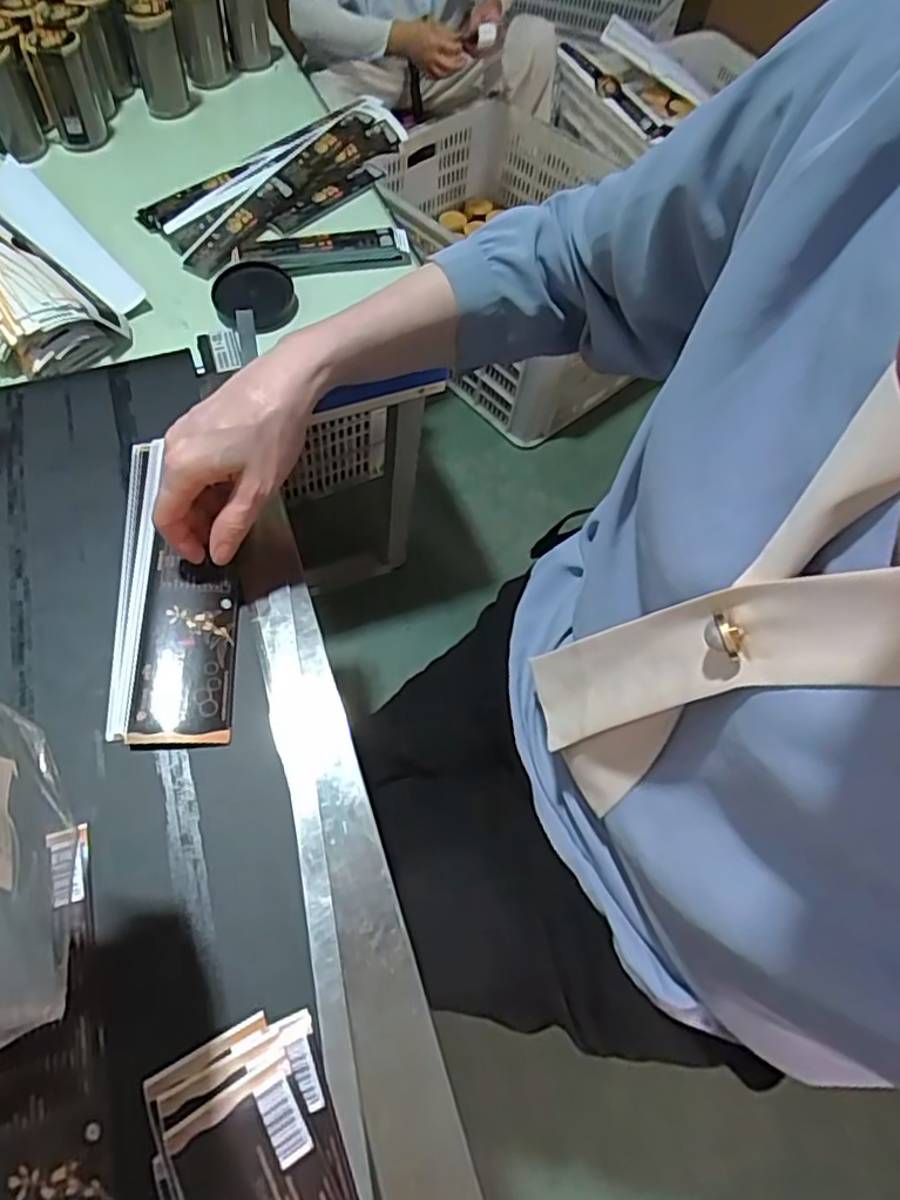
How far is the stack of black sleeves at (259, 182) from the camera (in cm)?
93.3
